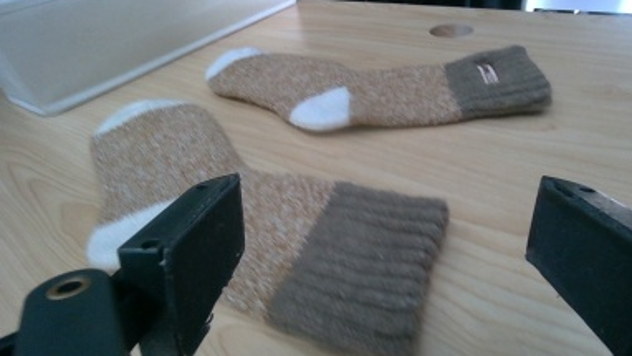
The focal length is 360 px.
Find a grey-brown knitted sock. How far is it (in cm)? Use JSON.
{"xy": [325, 96], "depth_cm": 29.5}
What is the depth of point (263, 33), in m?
0.489
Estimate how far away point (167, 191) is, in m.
0.225
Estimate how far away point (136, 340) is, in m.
0.064
